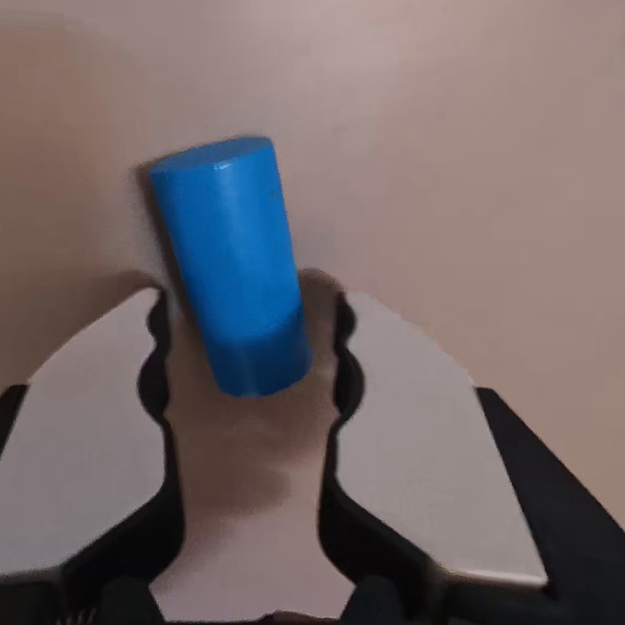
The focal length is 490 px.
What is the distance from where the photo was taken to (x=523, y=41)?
133 mm

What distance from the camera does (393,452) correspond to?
81mm

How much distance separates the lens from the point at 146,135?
0.122 metres

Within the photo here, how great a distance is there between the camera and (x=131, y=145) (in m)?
0.122

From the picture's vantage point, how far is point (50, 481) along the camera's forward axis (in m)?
0.068

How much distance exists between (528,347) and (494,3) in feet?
0.347

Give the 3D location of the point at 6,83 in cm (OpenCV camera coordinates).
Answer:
(-7.4, -5.5, 10.9)

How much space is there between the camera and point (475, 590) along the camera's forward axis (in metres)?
0.063

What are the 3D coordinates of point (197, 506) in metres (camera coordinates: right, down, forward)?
(-0.046, 0.075, 0.184)

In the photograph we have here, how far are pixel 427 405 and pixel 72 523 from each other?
61 mm

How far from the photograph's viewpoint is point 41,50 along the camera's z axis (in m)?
0.108

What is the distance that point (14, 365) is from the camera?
0.141 m

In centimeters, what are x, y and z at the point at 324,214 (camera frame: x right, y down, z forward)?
(0.2, -2.8, 14.2)

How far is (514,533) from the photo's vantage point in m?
0.070
